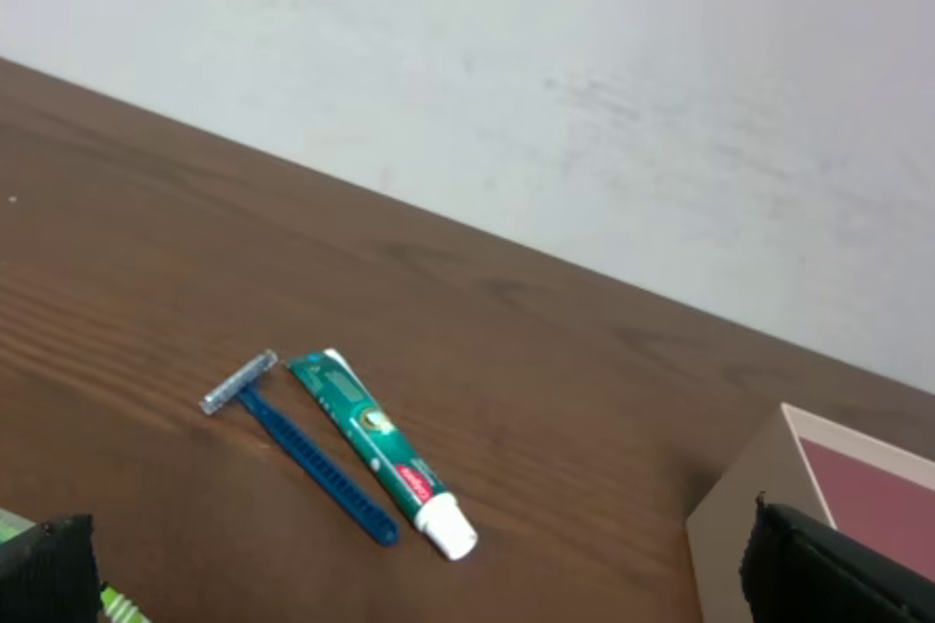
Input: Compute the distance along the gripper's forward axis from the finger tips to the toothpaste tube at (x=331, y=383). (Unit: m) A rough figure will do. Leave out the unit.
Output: 0.23
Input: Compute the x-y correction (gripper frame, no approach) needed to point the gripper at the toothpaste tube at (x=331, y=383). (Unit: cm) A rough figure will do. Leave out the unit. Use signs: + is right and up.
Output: -4, -12
